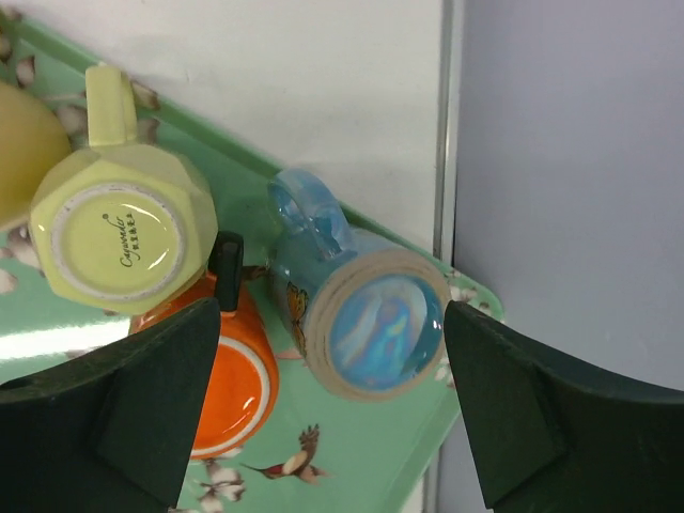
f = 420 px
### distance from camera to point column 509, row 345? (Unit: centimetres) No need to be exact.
10 cm

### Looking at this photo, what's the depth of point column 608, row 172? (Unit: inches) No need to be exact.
10 in

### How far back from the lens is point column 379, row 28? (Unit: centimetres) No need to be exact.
29 cm

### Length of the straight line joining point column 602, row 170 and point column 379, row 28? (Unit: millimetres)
173 mm

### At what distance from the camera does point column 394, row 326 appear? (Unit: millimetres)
215 mm

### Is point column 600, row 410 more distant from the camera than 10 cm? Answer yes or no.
no

